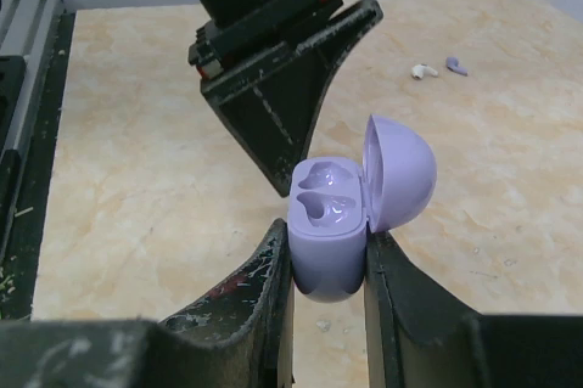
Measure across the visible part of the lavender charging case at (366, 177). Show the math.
True size: about 4.7 cm
Edges: (294, 268), (408, 127)
Size in pixels = sqrt((408 - 294)^2 + (268 - 127)^2) = 181 px
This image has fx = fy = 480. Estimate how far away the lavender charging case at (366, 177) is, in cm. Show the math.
Distance = focal length * true size / size in pixels = 480 * 4.7 / 181 = 12.5 cm
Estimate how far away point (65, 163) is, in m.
0.380
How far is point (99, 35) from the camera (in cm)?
54.7
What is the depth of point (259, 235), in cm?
34.3
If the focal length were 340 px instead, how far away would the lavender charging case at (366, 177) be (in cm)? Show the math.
Distance = focal length * true size / size in pixels = 340 * 4.7 / 181 = 8.8 cm
